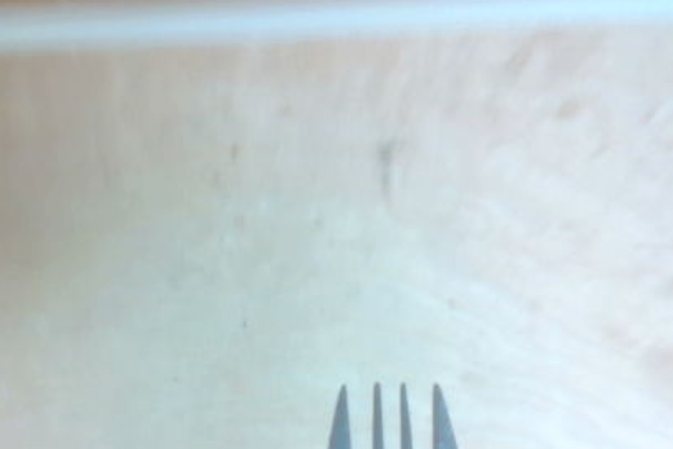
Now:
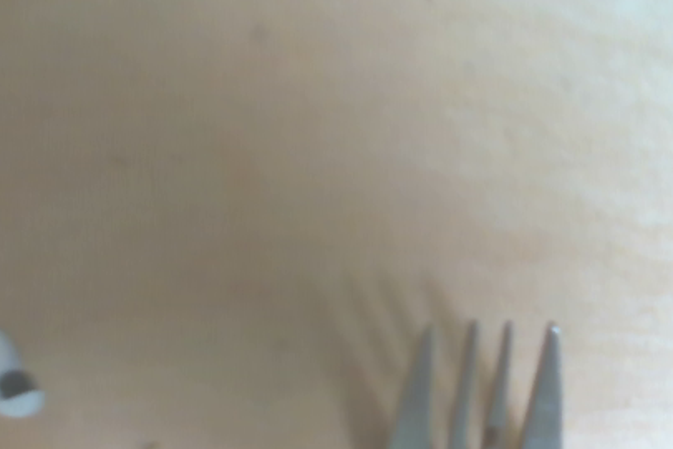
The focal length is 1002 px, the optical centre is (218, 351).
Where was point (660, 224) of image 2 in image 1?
[430, 413]
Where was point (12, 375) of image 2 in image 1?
out of view
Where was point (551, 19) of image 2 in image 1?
[374, 318]
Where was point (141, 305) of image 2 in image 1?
[181, 448]
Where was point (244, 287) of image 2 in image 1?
[231, 440]
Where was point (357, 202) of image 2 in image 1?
[285, 401]
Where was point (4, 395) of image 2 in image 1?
out of view
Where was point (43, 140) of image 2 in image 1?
[137, 369]
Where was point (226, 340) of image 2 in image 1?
out of view
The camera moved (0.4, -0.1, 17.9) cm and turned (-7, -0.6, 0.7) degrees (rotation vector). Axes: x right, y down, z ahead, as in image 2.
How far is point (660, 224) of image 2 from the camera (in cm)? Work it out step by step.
Same point in image 1: (430, 413)
Lens distortion: small
With the camera's turn undone = (430, 413) rotated by (7, 0.6, -0.7) degrees = (441, 288)
Parallax in x = 441 - 660 = -219 px
Pixels from centre = 441 - 218 = 223 px
Depth = (focal length * move right - pixels from centre * move ahead) / parallax = (1002 * 0.4 - 223 * 17.9) / (-219) = (400.8 - 3991.7) / (-219) = -3590.9 / (-219) = 16.4 cm
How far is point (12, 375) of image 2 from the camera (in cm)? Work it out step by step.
Same point in image 1: out of view, so can't triangulate
Depth ~ 16.9 cm
